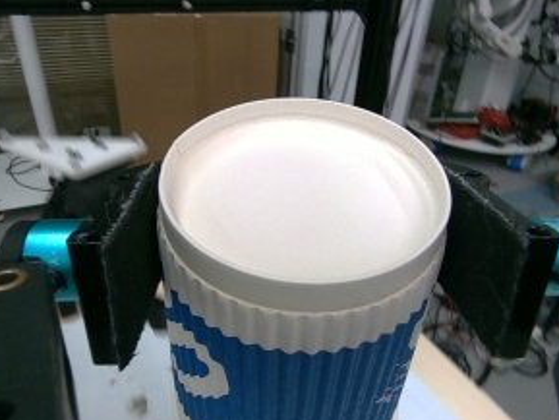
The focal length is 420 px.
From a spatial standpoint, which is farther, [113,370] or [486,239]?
[113,370]

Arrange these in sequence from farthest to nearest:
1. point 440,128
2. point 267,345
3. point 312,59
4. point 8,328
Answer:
1. point 440,128
2. point 312,59
3. point 267,345
4. point 8,328

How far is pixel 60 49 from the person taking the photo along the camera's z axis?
6.841 feet

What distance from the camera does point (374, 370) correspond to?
0.286 feet

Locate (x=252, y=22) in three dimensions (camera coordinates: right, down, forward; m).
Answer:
(-0.118, -0.802, 1.798)

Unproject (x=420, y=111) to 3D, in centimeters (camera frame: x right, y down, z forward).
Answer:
(101.0, -70.9, 307.1)

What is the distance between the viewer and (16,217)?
191.2cm

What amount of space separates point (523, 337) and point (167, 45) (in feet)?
6.196

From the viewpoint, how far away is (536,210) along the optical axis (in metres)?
2.349

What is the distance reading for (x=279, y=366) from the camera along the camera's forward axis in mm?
83

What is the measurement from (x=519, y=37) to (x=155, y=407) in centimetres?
317.2

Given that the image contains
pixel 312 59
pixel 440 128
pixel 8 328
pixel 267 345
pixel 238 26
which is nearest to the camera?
pixel 8 328

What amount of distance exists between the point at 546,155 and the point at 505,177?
57.3cm

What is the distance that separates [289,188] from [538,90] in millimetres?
3823

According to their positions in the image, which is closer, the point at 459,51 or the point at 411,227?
the point at 411,227

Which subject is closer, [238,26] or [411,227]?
[411,227]

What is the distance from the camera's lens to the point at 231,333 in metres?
0.083

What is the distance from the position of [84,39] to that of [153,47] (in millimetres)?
626

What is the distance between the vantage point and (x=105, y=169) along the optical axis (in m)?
0.282

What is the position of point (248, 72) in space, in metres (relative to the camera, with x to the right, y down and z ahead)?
(-0.142, -0.622, 1.907)

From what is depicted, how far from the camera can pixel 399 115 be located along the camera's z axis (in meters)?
2.582

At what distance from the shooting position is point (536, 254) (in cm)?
7.4
